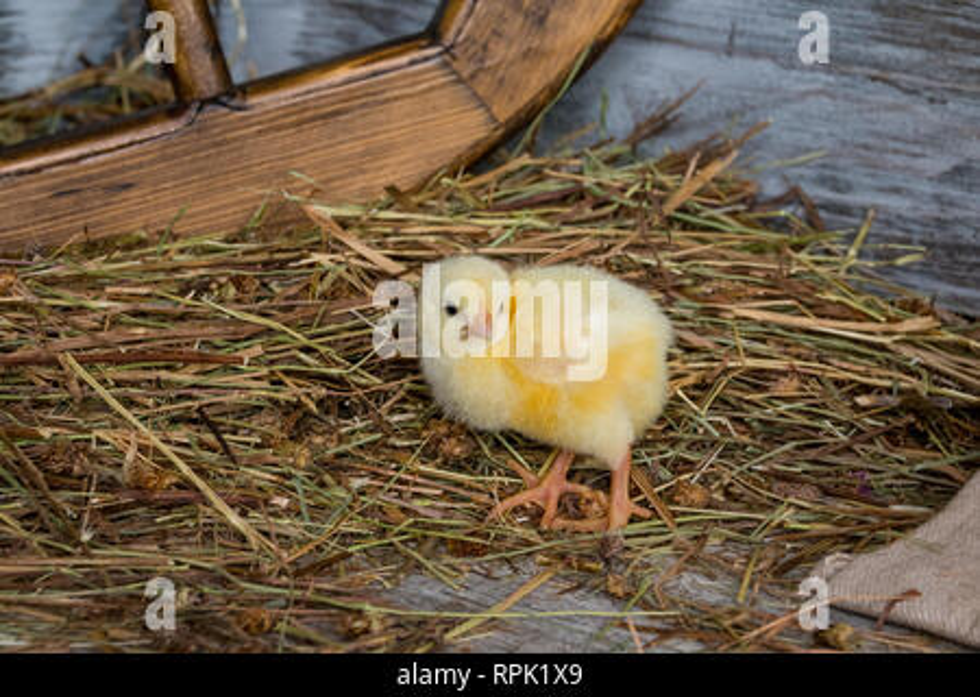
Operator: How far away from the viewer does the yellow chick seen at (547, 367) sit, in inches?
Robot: 19.9
